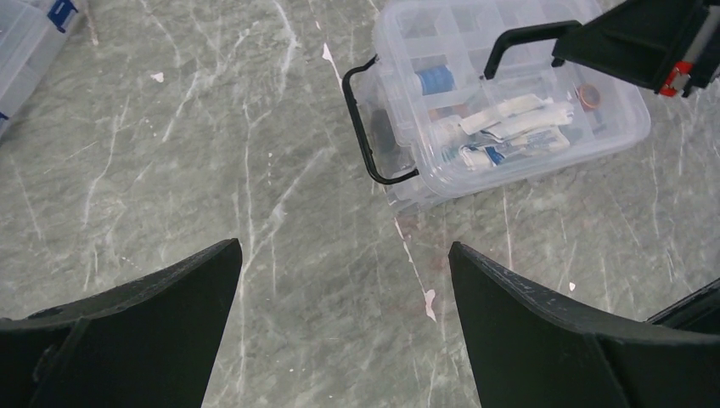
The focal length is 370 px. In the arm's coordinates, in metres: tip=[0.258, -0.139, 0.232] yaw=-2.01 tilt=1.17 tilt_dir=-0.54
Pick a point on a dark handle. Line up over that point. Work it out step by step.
Dark handle: at (366, 150)
Going straight down, the gripper lands at: (300, 282)
Error right in the picture: about 0.043 m
Error up in the picture: about 0.108 m
Picture right, in the arm's axes = (cos(yaw), sin(yaw)) = (cos(-2.01), sin(-2.01)) = (-0.425, -0.905)
Picture up, in the arm's axes = (-sin(yaw), cos(yaw)) = (0.905, -0.425)
Move = error right * picture right + error up * picture up = 0.043 * (-0.425, -0.905) + 0.108 * (0.905, -0.425) = (0.079, -0.085) m
Target = tip + move = (0.258, -0.139) + (0.079, -0.085) = (0.337, -0.224) m
Distance to move = sqrt(0.079^2 + (-0.085)^2) = 0.116 m
Already lined up (within 0.02 m)? 0.116 >= 0.02, so no
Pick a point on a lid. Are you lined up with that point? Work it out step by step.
Lid: at (491, 132)
Going straight down, the gripper lands at: (300, 282)
Error right in the picture: about 0.135 m
Error up in the picture: about 0.115 m
Picture right, in the arm's axes = (cos(yaw), sin(yaw)) = (cos(-2.01), sin(-2.01)) = (-0.425, -0.905)
Picture up, in the arm's axes = (-sin(yaw), cos(yaw)) = (0.905, -0.425)
Move = error right * picture right + error up * picture up = 0.135 * (-0.425, -0.905) + 0.115 * (0.905, -0.425) = (0.047, -0.171) m
Target = tip + move = (0.258, -0.139) + (0.047, -0.171) = (0.305, -0.310) m
Distance to move = sqrt(0.047^2 + (-0.171)^2) = 0.177 m
Lined up (within 0.02 m)? 0.177 >= 0.02, so no
